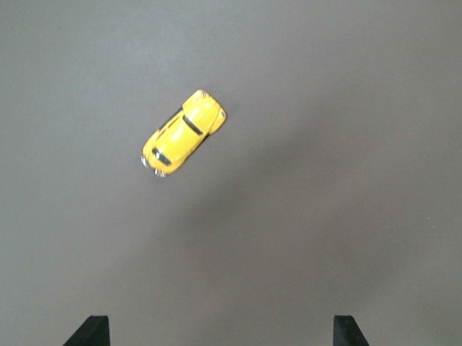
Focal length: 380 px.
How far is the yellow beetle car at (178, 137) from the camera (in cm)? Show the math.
Real span ≈ 10.8 cm
Edges: (149, 167), (215, 101)
Span in the image = √((215 - 149)² + (167 - 101)²) = 93 px
Distance from the camera = focal length · real span / span in the image = 380 · 10.8 / 93 = 44.1 cm
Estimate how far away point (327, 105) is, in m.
0.470
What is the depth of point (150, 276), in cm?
48.9
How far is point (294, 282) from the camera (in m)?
0.518
